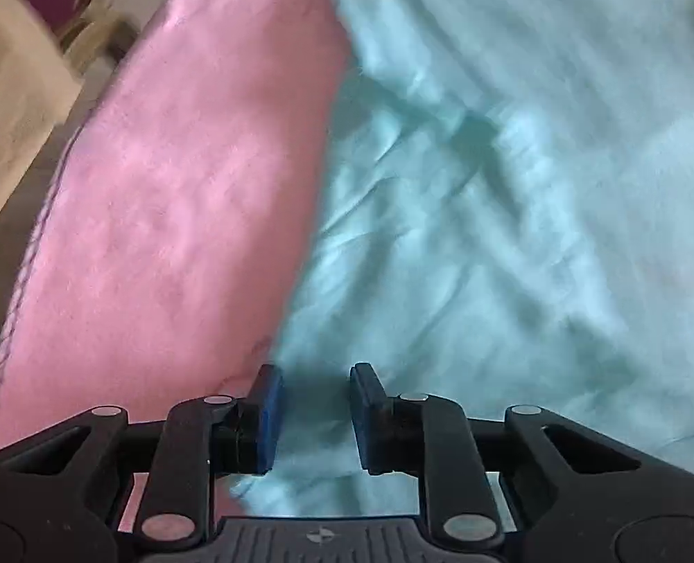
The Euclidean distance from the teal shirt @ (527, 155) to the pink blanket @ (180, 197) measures 0.15 m.
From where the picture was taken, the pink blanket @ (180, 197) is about 0.20 m away.
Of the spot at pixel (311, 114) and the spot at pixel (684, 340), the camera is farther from the spot at pixel (311, 114).
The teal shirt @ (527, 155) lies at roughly 0.22 m from the camera.
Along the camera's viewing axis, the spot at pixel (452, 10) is 0.28 m out.
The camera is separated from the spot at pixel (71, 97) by 0.19 m.
